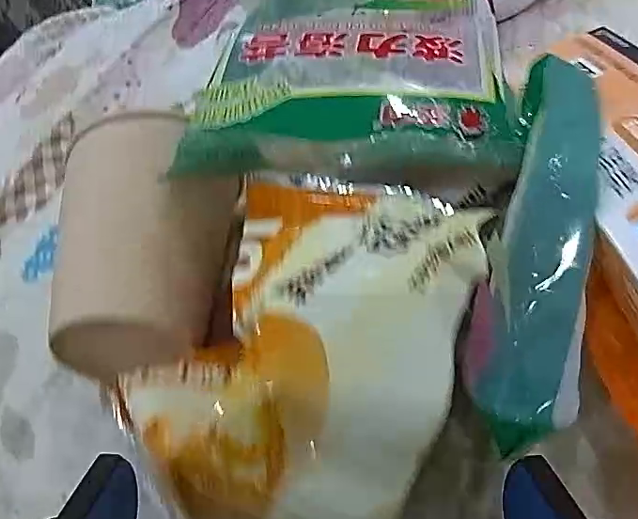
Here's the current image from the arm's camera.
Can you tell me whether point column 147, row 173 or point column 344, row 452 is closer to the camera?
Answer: That would be point column 344, row 452.
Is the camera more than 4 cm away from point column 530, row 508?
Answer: Yep.
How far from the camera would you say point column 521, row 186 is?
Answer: Roughly 12.1 cm.
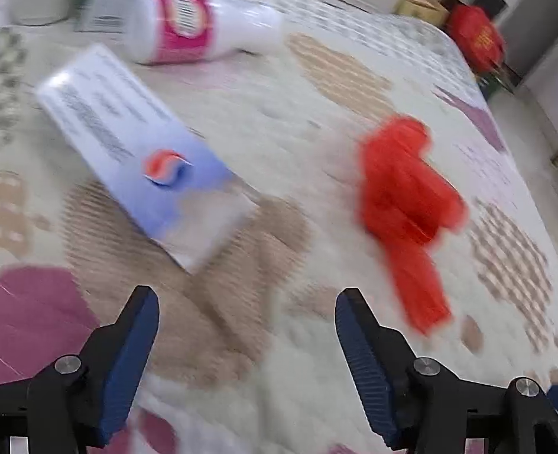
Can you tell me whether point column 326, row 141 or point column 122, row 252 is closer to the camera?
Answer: That would be point column 122, row 252.
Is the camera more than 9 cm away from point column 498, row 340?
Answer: Yep.
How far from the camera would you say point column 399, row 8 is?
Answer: Roughly 146.9 cm.
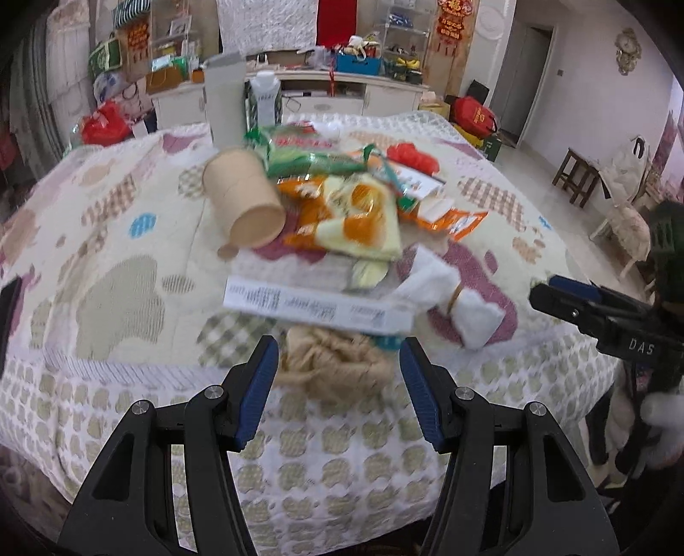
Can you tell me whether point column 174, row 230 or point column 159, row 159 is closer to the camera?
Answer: That would be point column 174, row 230.
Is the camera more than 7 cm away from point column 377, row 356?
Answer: Yep.
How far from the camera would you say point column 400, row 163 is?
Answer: Roughly 30.3 cm.
